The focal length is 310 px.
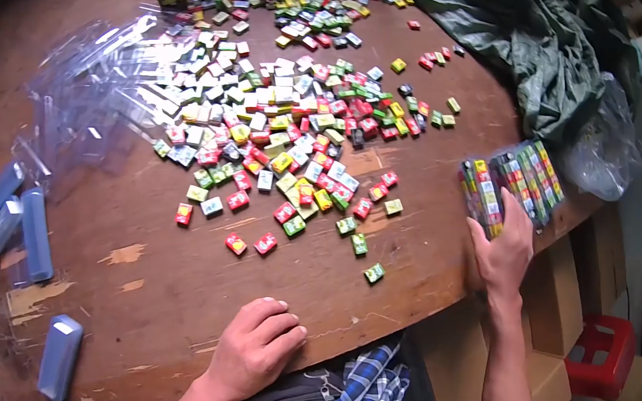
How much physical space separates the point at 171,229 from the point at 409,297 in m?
0.344

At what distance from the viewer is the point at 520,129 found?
542mm

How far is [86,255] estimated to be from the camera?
0.334 m

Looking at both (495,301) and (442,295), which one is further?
(442,295)

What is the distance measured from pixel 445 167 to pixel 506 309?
0.784 feet

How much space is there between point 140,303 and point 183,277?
7.1 cm

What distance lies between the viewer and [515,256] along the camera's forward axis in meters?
0.353

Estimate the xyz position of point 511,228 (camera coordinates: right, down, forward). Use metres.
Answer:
(0.258, 0.028, 0.363)

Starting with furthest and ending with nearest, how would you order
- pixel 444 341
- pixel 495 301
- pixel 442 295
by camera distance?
1. pixel 444 341
2. pixel 442 295
3. pixel 495 301

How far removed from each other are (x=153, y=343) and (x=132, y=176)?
23.2 centimetres

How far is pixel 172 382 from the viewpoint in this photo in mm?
324

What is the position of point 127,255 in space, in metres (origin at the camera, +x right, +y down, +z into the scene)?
(-0.254, 0.068, 0.349)

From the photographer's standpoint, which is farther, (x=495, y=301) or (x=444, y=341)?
(x=444, y=341)

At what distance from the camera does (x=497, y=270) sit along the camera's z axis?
0.362 metres

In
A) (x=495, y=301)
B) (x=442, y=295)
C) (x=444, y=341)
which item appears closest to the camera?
(x=495, y=301)

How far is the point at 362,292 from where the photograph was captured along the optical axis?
1.341ft

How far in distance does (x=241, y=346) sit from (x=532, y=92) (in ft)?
2.098

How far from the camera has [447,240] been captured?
1.492ft

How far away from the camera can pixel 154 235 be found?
1.194 feet

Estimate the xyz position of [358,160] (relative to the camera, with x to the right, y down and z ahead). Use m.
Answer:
(0.054, -0.057, 0.446)

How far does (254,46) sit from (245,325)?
16.41 inches

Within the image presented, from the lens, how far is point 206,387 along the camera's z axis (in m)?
0.298
